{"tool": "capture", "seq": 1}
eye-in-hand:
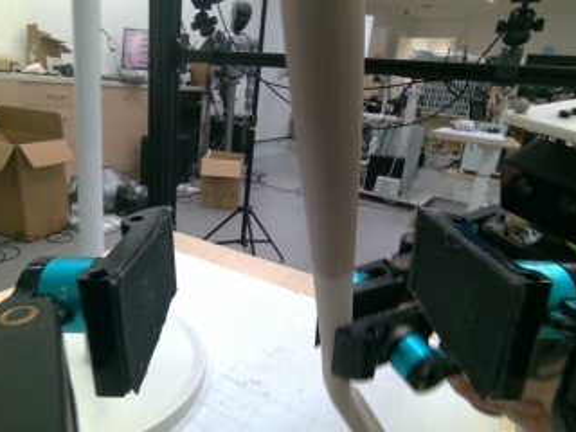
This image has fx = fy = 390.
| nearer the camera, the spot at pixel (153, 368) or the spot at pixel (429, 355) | the spot at pixel (429, 355) |
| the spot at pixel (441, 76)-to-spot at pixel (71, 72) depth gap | 6 feet |
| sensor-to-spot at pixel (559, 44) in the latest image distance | 13 feet |
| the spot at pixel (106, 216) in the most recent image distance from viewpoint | 8 feet |
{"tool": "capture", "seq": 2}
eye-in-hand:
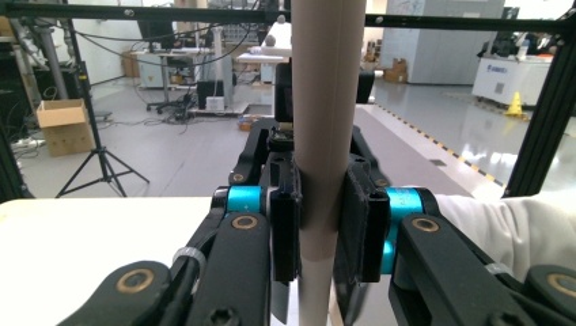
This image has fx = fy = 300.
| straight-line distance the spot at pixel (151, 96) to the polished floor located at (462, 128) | 13 feet |
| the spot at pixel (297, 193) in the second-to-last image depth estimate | 11 feet |
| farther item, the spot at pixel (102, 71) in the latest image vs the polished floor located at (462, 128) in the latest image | the spot at pixel (102, 71) in the latest image |
